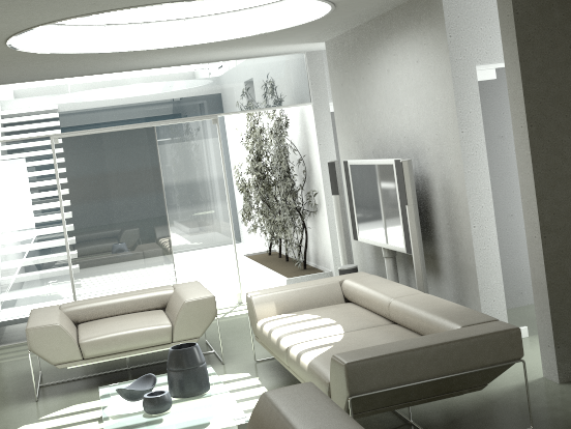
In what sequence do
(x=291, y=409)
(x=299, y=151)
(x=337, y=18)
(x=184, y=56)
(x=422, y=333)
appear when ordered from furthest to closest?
(x=299, y=151), (x=184, y=56), (x=337, y=18), (x=422, y=333), (x=291, y=409)

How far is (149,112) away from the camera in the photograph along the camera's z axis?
32.9 ft

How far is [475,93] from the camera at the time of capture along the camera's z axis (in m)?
6.63

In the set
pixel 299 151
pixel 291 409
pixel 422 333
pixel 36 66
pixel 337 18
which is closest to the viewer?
pixel 291 409

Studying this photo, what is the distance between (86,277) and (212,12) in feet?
11.1

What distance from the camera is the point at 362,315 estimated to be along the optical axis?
6.57 meters

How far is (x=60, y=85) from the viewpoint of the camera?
982 cm

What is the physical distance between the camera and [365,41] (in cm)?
831

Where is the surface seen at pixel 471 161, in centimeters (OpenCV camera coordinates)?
(136, -39, 664)

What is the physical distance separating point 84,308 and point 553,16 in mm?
4634

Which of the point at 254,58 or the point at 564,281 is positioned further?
the point at 254,58

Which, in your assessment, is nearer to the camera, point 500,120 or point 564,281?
point 564,281

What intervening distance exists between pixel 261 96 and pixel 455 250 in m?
3.99

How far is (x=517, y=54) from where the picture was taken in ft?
18.3

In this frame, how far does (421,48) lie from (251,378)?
2840 millimetres

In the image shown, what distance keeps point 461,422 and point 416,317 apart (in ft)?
2.38

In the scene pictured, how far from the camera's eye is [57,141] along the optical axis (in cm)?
980

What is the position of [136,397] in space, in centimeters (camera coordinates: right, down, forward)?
(-95, 116, 597)

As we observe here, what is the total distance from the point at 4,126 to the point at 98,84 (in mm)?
1059

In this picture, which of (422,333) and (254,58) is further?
(254,58)

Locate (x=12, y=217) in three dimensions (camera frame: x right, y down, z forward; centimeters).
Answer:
(-284, 2, 978)

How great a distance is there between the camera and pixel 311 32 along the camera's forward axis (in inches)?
336

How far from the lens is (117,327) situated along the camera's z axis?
749 centimetres
